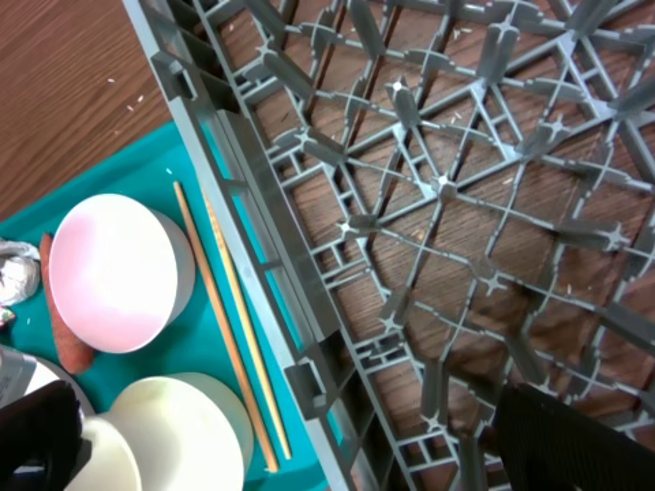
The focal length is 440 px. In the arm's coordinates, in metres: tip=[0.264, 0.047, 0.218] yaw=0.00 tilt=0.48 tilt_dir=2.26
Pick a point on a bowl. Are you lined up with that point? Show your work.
Bowl: at (120, 254)
Spot straight below the gripper: (391, 275)
Gap right in the picture ≈ -0.196 m
Gap up in the picture ≈ 0.010 m
Picture right, in the arm's axes = (cos(yaw), sin(yaw)) = (cos(0.00), sin(0.00)) = (1.000, 0.000)
Picture up, in the arm's axes = (-sin(yaw), cos(yaw)) = (0.000, 1.000)
Move = gap right * picture right + gap up * picture up = -0.196 * (1.000, 0.000) + 0.010 * (0.000, 1.000) = (-0.196, 0.010) m
Goal = tip + move = (0.264, 0.047) + (-0.196, 0.010) = (0.068, 0.057) m
Distance to move = sqrt((-0.196)^2 + 0.010^2) = 0.196 m
Lined up (within 0.02 m)? 0.196 >= 0.02, so no
